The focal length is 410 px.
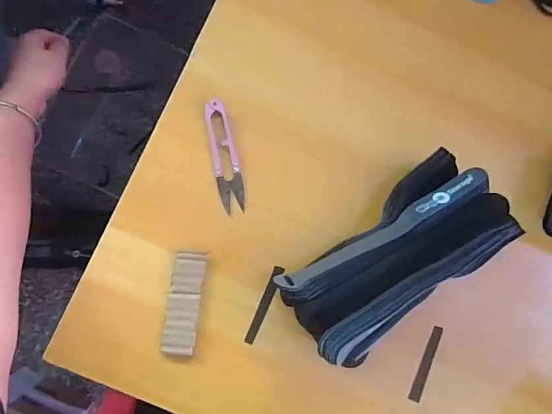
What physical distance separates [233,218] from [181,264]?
0.062 m

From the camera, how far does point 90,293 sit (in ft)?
1.122

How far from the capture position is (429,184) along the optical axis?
1.194 feet

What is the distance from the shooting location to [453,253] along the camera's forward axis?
338mm

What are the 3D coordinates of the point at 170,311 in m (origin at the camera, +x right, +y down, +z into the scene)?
(-0.092, 0.091, 0.349)

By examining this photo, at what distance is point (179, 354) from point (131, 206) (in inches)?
5.33

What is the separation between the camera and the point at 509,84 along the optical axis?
0.466m

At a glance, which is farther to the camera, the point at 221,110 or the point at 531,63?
the point at 531,63

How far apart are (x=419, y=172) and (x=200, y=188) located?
196 mm

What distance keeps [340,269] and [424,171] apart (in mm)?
122

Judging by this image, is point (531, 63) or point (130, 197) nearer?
point (130, 197)

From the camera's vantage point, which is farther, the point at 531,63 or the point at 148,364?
the point at 531,63

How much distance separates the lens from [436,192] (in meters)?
0.357

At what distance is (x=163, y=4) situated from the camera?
89.8 cm

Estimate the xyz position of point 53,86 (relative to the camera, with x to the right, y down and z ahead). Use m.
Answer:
(-0.227, -0.122, 0.401)

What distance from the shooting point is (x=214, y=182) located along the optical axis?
37.1cm

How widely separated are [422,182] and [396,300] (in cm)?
10.8

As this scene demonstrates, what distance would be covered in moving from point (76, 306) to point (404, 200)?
29.8 cm

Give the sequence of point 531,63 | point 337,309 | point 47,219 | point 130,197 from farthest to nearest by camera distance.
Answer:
point 47,219 → point 531,63 → point 130,197 → point 337,309

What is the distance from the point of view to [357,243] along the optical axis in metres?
0.343

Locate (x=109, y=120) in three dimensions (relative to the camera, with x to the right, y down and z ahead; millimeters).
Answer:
(-349, -180, 835)

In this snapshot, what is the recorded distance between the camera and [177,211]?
1.204ft

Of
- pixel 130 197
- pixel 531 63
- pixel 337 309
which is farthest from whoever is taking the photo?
pixel 531 63
